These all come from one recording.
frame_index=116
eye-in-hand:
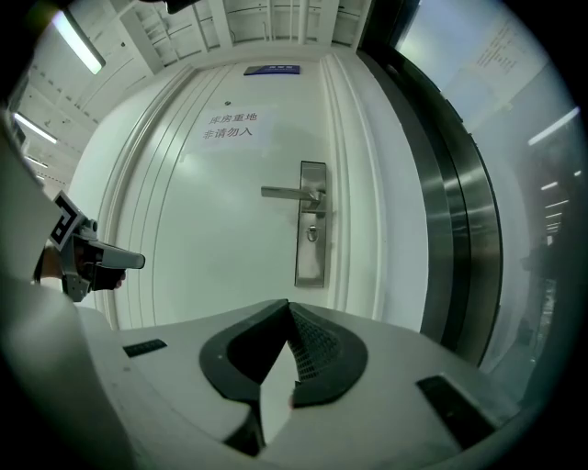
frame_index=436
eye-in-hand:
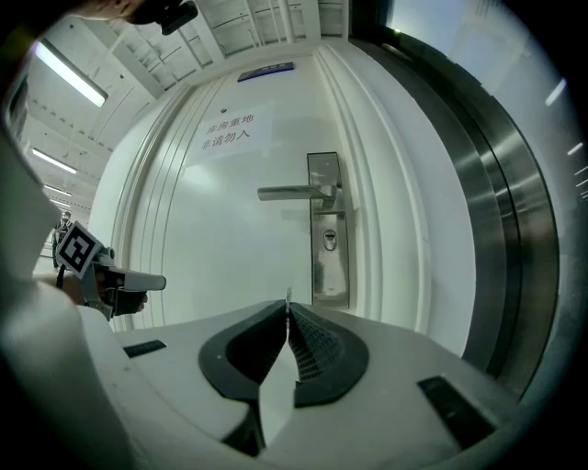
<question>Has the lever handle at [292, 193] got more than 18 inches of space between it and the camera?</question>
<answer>no</answer>
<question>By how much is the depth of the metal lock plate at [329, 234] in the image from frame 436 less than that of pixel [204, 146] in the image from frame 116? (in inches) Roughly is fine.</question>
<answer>5</answer>
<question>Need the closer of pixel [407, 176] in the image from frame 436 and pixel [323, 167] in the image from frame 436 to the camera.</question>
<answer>pixel [407, 176] in the image from frame 436</answer>
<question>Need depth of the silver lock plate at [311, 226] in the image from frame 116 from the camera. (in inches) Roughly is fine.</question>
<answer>13</answer>
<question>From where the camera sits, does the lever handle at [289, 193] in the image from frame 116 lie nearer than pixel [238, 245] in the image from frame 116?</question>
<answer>yes</answer>
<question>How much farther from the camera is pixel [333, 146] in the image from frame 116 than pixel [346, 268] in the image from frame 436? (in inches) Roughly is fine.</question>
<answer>5</answer>
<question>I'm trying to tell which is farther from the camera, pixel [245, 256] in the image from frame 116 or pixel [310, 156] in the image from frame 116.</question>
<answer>pixel [310, 156] in the image from frame 116</answer>
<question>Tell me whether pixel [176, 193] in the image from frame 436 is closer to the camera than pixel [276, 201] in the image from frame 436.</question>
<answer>no</answer>
